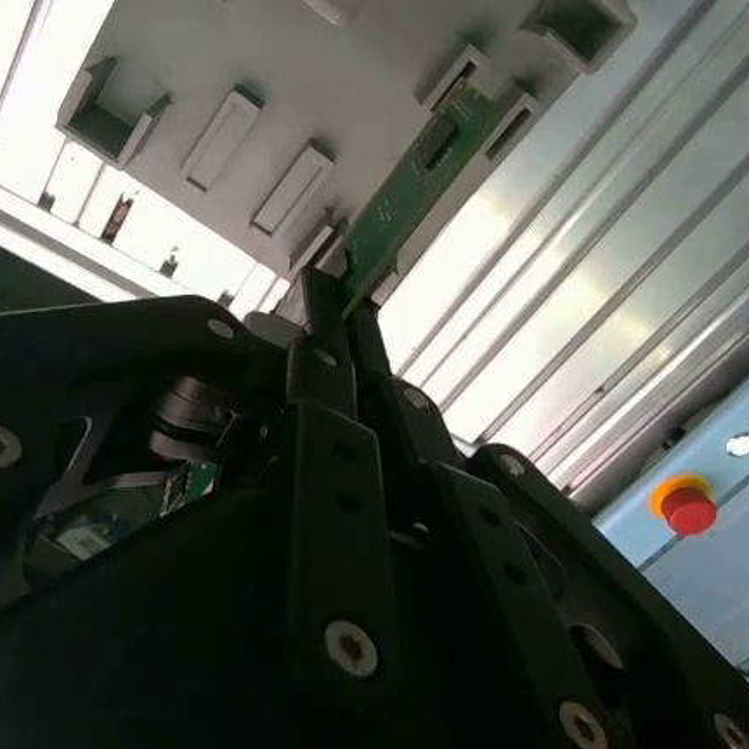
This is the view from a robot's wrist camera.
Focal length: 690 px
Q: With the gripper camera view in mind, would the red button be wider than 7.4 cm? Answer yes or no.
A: No.
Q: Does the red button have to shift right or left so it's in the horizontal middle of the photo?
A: Left.
